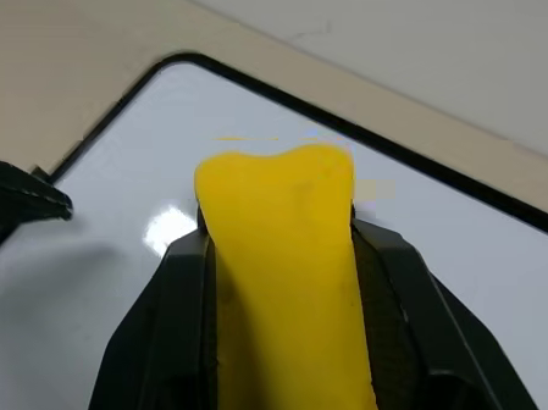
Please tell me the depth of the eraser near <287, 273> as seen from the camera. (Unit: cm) 9.5 cm
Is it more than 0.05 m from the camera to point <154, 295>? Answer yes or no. yes
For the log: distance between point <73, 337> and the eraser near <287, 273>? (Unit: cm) 5.2 cm
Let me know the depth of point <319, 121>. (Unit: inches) 5.6 in
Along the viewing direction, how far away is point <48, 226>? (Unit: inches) 4.8 in
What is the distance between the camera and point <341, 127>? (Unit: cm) 14.1 cm
